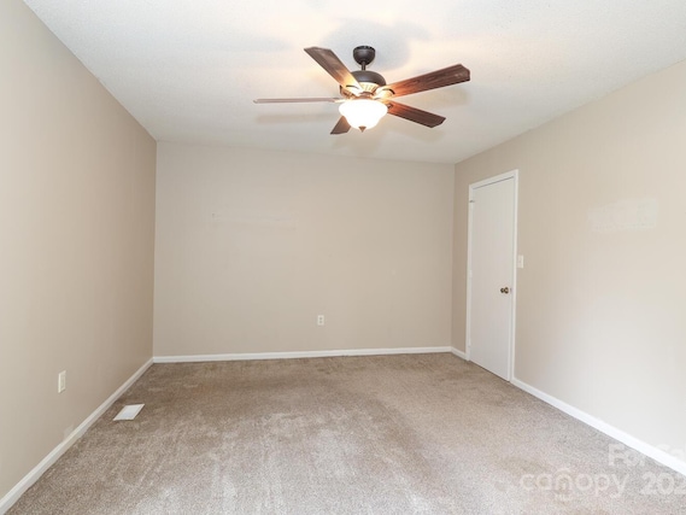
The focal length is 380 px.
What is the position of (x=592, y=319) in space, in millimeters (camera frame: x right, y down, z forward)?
(1846, 454, 2803)

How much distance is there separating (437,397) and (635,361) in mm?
1467

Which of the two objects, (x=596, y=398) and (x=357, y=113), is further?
(x=596, y=398)

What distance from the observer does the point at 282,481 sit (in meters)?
2.04

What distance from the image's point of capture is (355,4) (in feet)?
5.86

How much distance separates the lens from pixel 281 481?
2.04 meters

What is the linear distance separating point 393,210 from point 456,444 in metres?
2.90

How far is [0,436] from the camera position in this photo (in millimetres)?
1771

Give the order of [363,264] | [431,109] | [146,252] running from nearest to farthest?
[431,109], [146,252], [363,264]

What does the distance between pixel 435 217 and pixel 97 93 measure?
368 cm

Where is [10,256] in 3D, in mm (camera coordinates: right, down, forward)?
(-1554, -6, 1803)

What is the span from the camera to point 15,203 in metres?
1.83

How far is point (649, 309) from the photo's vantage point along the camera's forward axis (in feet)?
7.85

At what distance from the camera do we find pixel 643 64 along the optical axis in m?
2.26

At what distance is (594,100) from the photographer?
2.79m

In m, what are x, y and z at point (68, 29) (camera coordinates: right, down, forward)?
(-1.48, -1.23, 2.08)

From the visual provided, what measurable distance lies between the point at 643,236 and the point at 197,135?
3861 mm

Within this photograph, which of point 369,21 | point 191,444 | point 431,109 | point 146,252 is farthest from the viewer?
point 146,252

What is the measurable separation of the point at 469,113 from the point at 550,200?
1006mm

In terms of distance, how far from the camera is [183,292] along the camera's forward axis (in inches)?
167

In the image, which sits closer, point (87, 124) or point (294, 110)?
point (87, 124)

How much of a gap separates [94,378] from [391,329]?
10.2 feet
